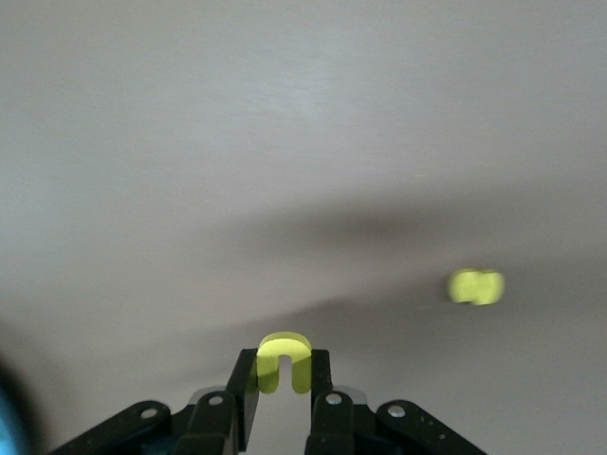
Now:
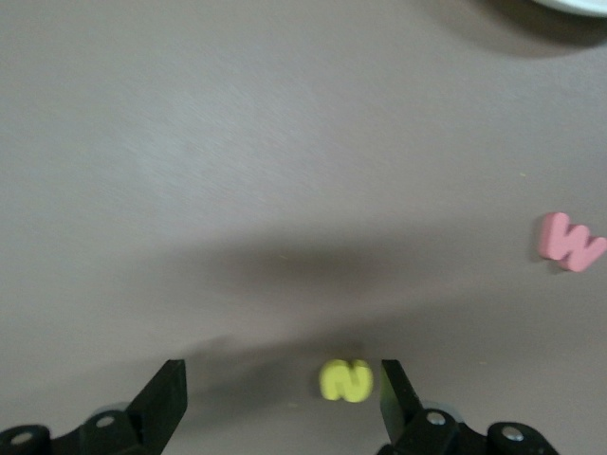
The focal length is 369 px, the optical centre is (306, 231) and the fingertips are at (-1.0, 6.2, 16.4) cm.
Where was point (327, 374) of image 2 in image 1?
[455, 282]
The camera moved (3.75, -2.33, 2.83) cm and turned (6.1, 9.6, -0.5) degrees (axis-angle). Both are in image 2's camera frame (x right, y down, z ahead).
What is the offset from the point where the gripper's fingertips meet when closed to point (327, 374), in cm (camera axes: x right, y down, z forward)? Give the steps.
Match in image 1: (455, 282)
Lens distortion: small
Corrected for the turn = (455, 282) rotated by (-6.1, -9.6, 0.5) degrees = (389, 320)
Shift in x = 389 - 327 = 62 px
Pixels from centre = 389 - 306 = 83 px
Depth = (focal length · move right - pixels from centre · move ahead) / shift = (369 · 3.75 - 83 · 2.83) / 62 = (1383.75 - 234.89) / 62 = 1148.86 / 62 = 18.5 cm
Right of the camera = (x - centre x) · depth / focal length = (327 - 306) · 18.5 / 369 = 1.1 cm
Down from the camera = (y - centre y) · depth / focal length = (374 - 231) · 18.5 / 369 = 7.2 cm
Offset = (right, down, depth) - fingertips = (1.1, 7.2, 18.5) - (-1.0, 6.2, 16.4) = (2.1, 1.0, 2.1) cm
Would closing now pinch that exact spot? no
